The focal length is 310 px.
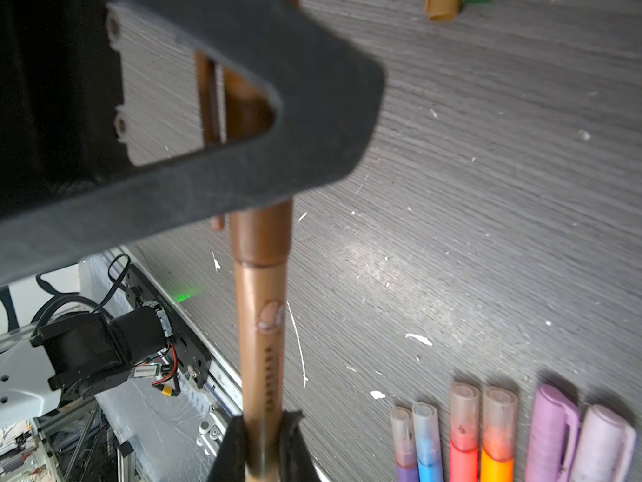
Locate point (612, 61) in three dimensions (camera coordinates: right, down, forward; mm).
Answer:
(111, -65, 148)

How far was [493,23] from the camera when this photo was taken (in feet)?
0.535

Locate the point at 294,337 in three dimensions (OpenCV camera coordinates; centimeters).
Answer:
(-2.6, 8.2, 28.0)

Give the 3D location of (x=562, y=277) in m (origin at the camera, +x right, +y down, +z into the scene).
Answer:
(0.112, 0.017, 0.172)

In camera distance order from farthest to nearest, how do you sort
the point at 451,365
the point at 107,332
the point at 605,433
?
1. the point at 107,332
2. the point at 451,365
3. the point at 605,433

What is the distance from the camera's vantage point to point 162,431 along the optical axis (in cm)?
50.7

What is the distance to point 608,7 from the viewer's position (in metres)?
0.146

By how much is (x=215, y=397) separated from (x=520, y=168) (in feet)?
1.237

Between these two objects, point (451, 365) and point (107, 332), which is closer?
point (451, 365)

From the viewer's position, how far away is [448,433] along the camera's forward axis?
8.71 inches

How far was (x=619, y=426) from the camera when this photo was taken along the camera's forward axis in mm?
167

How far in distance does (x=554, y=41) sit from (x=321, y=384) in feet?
0.820

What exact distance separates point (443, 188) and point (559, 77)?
0.198ft

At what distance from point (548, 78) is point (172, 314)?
401 millimetres

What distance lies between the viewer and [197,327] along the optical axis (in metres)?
0.369

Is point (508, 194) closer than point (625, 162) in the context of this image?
No

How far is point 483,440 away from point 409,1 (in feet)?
0.759

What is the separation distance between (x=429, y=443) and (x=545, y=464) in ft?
0.192

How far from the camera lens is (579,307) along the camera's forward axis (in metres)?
0.171

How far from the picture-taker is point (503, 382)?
0.197 meters

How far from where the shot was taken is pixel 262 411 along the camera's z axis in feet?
0.247

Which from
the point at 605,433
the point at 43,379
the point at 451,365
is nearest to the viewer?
the point at 605,433
